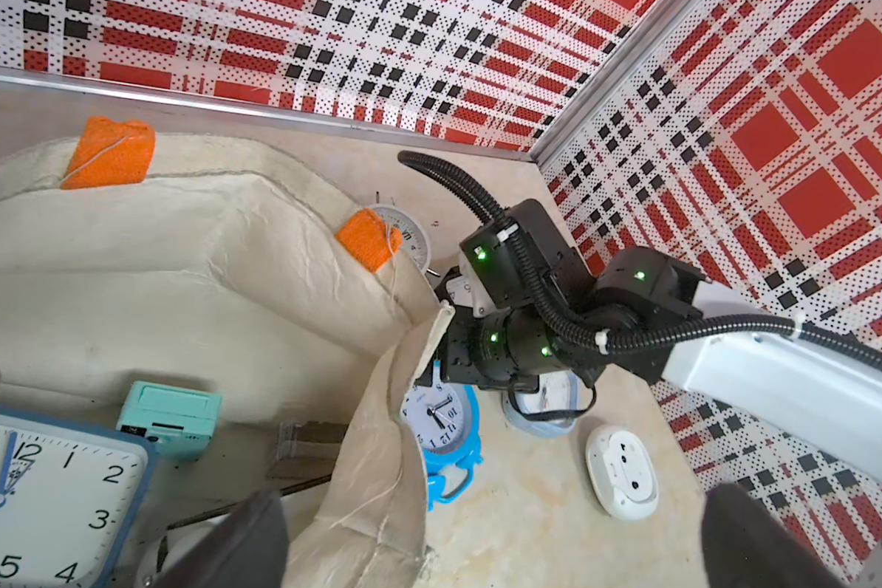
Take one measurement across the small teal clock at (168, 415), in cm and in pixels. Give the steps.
True size ≈ 5.3 cm
Opposite edges: (160, 455), (174, 387)
Apparent size = sqrt((174 - 160)^2 + (455 - 387)^2) = 69 px
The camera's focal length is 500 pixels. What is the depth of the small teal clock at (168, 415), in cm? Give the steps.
Depth = focal length * true size / apparent size = 500 * 5.3 / 69 = 38.4 cm
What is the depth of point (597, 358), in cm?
33.0
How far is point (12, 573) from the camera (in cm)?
29.1
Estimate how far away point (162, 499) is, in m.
0.37
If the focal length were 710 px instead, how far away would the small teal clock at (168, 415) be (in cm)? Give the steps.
Depth = focal length * true size / apparent size = 710 * 5.3 / 69 = 54.5 cm
